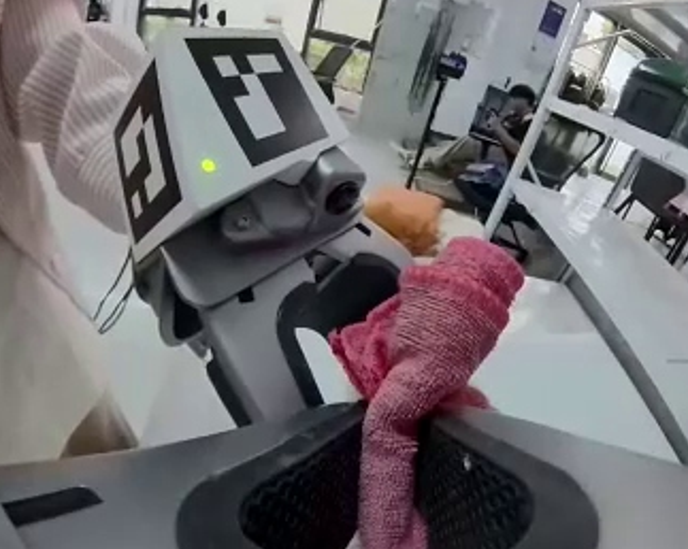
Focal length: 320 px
camera to the point at [533, 303] distance pls
Answer: approx. 1387 mm
depth from camera for the pink cloth at pixel [410, 373]
Answer: approx. 93 mm
Which object lies further away from the lens, the point at [197, 209] or the point at [548, 279]?
Answer: the point at [548, 279]
Give me the range from the camera to the point at [503, 424].
Answer: approx. 81 mm
Is the point at [173, 252] further back in the scene than the point at [663, 452]?
Answer: no
Measure the pink cloth at pixel [410, 373] to the point at [401, 24], straight line.
Answer: approx. 4309 mm
Please report the distance between the lens and the point at [401, 24].
Answer: approx. 3136 mm
